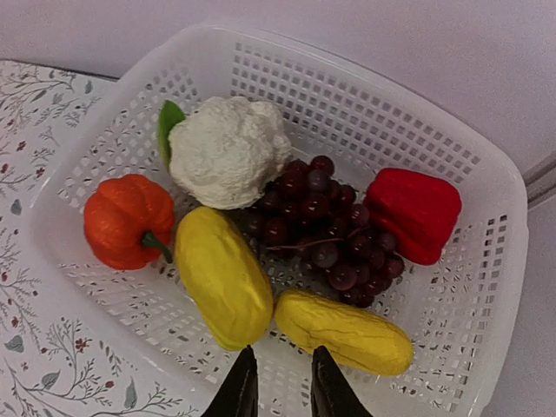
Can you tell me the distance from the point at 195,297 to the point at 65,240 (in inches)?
4.35

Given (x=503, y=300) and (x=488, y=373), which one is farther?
(x=503, y=300)

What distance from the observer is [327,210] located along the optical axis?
21.1 cm

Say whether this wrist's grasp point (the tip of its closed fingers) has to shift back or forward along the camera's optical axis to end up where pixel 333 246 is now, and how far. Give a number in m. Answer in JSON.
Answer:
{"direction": "forward", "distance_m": 0.112}

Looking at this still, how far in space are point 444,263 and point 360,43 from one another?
218 mm

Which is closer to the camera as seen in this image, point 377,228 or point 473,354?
point 473,354

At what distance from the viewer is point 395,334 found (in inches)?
7.88

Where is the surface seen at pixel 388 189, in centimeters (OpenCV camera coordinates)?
(9.2, -1.4, 23.6)

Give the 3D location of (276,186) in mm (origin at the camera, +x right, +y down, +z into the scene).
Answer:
(-2, -16, 230)

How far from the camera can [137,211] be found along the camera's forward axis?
0.197 metres

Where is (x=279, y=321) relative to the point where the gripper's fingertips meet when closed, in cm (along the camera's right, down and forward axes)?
(-0.1, 3.5, 12.0)

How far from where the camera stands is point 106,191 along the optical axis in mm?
191

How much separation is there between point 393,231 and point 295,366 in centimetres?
14.4

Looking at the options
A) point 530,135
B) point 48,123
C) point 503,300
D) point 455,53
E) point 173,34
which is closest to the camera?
point 503,300

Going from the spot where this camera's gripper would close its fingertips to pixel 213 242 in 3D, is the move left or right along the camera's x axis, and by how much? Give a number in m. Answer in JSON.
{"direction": "left", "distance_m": 0.048}

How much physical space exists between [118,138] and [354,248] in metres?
0.204

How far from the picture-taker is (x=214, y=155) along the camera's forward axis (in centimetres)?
20.9

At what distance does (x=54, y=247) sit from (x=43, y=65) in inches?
16.31

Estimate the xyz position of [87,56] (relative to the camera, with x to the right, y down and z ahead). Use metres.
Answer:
(-0.277, -0.216, 0.327)

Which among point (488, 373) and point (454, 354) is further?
point (454, 354)

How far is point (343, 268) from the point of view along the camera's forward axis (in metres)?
0.203

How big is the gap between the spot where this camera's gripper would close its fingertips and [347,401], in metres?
0.037

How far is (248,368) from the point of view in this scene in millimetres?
78

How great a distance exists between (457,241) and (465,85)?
0.147 metres

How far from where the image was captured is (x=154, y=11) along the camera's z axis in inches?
9.48

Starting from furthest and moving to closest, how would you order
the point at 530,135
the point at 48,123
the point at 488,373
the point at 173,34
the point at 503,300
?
the point at 48,123 → the point at 173,34 → the point at 530,135 → the point at 503,300 → the point at 488,373

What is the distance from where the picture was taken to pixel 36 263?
14.8 centimetres
